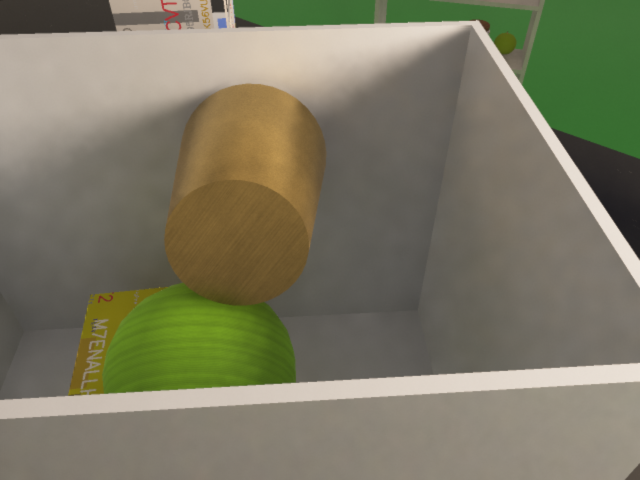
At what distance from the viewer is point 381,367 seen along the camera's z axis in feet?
1.245

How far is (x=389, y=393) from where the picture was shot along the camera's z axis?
0.400 ft

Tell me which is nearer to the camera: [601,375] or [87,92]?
[601,375]

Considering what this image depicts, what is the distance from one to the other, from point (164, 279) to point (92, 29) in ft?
1.895

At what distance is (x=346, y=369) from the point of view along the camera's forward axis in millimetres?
378

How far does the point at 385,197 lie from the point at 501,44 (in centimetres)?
180.8

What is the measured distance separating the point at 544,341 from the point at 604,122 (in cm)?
215.1

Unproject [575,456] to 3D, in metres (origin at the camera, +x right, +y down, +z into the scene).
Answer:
(0.069, 0.059, 0.150)

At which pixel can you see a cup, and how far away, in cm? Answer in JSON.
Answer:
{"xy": [245, 195], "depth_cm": 19.8}

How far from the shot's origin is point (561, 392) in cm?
12.5

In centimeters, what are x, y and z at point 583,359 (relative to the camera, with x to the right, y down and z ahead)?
(8.4, 3.8, 17.5)

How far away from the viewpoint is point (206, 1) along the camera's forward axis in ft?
1.078

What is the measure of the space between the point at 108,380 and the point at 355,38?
190 millimetres

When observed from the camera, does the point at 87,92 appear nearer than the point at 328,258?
Yes

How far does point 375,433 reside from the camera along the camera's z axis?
0.437 feet

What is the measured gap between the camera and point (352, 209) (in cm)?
34.2

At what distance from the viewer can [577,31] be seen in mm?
2641

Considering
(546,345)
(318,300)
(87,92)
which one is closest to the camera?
(546,345)
